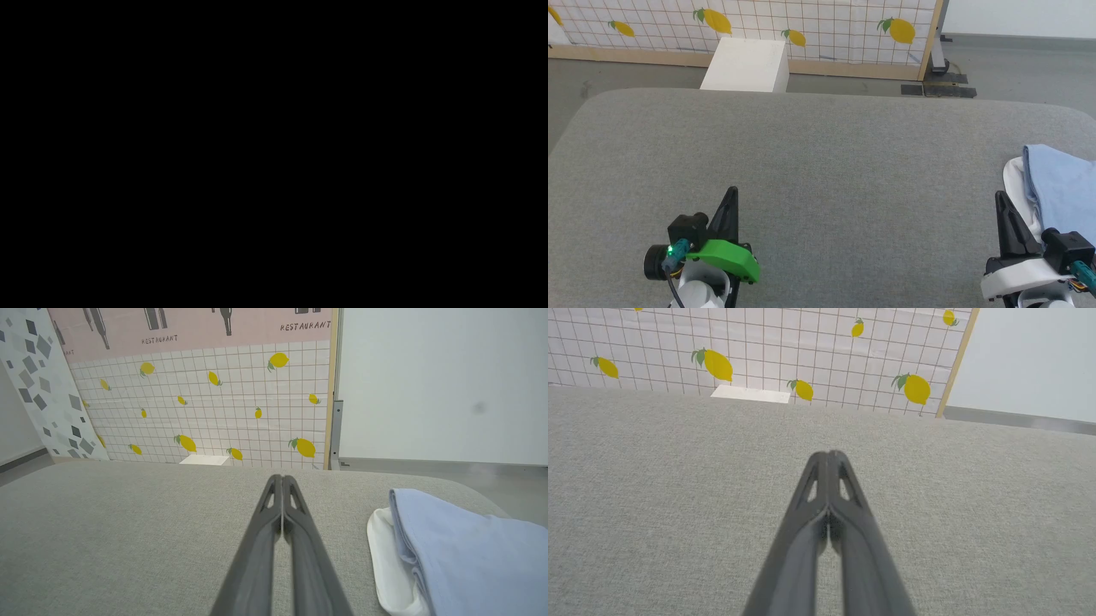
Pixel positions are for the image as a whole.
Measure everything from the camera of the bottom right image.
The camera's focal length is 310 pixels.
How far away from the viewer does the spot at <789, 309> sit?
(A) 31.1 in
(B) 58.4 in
A
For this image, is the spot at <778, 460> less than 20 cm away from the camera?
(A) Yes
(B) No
B
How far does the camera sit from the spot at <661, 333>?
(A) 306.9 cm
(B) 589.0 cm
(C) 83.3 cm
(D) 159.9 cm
C
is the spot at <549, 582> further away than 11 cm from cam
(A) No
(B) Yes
B
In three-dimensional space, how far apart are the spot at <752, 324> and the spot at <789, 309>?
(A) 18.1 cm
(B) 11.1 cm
B
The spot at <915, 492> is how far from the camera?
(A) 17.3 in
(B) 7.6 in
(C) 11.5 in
C
